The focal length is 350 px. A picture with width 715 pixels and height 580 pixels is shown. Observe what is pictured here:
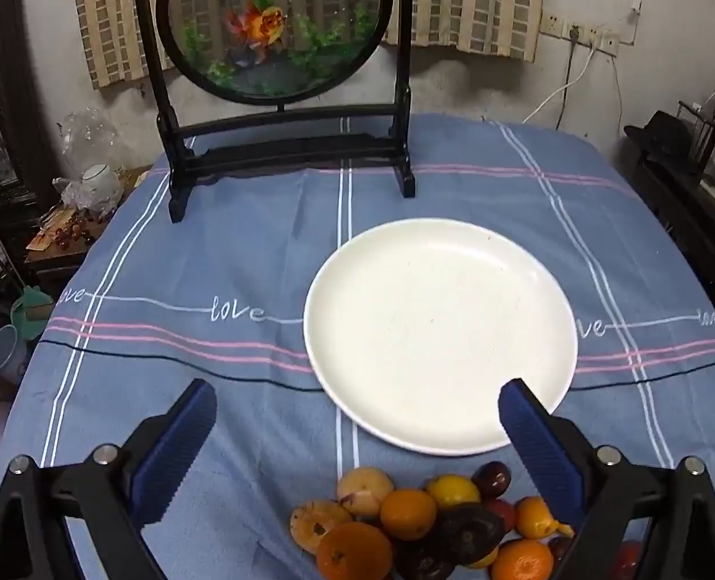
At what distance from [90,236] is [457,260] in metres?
1.068

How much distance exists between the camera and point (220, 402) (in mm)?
281

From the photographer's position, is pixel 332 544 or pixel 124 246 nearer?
pixel 332 544

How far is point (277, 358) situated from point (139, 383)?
0.469 feet

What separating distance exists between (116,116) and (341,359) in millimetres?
1336

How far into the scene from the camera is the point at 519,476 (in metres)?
0.237

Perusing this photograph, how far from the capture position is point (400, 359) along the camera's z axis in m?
0.308

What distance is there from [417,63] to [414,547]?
1160 mm

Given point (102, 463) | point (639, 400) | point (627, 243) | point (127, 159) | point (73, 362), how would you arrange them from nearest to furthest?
1. point (102, 463)
2. point (639, 400)
3. point (73, 362)
4. point (627, 243)
5. point (127, 159)

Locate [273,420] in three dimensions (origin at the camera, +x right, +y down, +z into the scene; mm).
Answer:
(-70, 109, 274)

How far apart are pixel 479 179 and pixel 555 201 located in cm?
12.0

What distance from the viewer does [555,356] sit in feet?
0.939

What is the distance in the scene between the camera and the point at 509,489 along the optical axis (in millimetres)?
231

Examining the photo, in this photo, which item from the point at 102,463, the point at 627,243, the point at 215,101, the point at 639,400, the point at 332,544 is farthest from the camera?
the point at 215,101

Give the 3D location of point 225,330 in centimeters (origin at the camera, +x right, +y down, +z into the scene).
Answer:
(-13.0, 4.1, 32.9)

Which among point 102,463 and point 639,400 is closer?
point 102,463

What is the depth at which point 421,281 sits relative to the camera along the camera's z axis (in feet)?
1.196

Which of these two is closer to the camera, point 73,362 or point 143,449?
point 143,449

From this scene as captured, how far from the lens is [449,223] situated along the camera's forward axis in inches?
15.12

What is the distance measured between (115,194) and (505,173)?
44.42 inches

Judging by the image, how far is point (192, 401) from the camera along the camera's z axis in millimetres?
91

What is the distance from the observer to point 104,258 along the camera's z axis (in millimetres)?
386

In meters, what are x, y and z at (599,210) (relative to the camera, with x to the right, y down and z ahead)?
(0.371, -0.119, 0.437)
